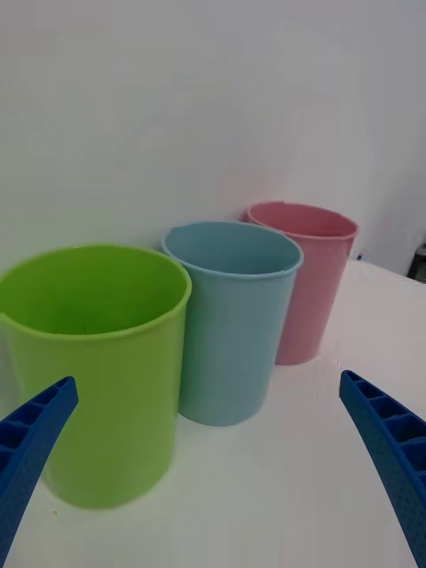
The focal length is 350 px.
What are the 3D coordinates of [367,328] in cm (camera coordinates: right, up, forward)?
(30.5, -8.4, 67.7)

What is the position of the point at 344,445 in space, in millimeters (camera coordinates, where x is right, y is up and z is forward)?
(167, -200, 434)

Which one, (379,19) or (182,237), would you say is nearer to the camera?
(182,237)

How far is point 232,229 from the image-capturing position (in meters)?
0.480

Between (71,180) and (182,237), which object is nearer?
(71,180)

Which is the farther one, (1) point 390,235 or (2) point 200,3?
(1) point 390,235

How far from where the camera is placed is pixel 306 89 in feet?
1.747

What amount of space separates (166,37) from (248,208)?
0.867ft

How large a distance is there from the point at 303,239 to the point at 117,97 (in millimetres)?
269

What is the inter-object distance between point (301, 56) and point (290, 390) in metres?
0.484

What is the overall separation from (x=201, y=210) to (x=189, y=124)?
0.114 m

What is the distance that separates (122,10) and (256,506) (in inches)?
19.66

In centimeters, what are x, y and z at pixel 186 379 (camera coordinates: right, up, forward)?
(-3.0, -11.4, 42.5)

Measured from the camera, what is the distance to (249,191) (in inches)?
21.42

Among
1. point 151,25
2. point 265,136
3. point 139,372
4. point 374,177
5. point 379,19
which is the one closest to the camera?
point 139,372

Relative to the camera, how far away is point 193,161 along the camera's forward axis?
1.447 ft

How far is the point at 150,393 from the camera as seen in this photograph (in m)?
0.298

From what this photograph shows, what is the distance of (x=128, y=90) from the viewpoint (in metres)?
0.347

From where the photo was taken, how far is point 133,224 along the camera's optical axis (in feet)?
1.374

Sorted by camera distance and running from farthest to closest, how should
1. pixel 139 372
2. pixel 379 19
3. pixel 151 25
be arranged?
pixel 379 19 → pixel 151 25 → pixel 139 372

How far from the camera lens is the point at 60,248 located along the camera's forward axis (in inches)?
14.03

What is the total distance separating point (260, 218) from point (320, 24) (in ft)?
0.937

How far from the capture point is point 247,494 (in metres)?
0.372
